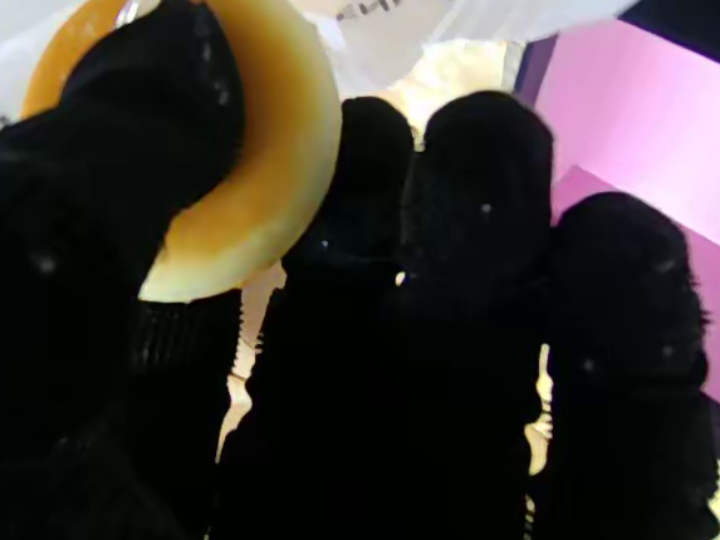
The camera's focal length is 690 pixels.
Is the spot at (473, 258) less than 0.04 m away from where the picture was taken? True or false?
False
Compute the depth of the spot at (698, 507) in camera coordinates. Round it.
0.12 m
Straight-line distance, the spot at (113, 195) to the spot at (512, 291)? Round it.
0.06 m
how far away is the spot at (113, 195) from the camera in this shot
Round it.
0.07 m
So is the spot at (561, 55) further from the camera than 0.3 m, would you say? True or false?
False
How far away does the spot at (522, 215) sit from the point where this was shot? Round it.
0.10 m
depth of the spot at (654, 413)
Round it.
0.12 m
Tell me the distance between the spot at (698, 507) and the spot at (522, 215). Round it.
0.05 m
